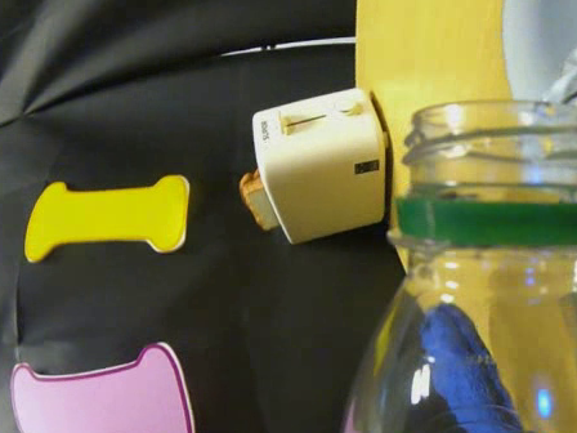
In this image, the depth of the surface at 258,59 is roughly 659 millimetres.
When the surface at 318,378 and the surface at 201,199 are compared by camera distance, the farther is the surface at 201,199.
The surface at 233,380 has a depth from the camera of 464 millimetres.
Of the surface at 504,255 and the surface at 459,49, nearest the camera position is the surface at 504,255.
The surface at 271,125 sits 529 millimetres from the camera.
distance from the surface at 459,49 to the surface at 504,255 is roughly 246 millimetres
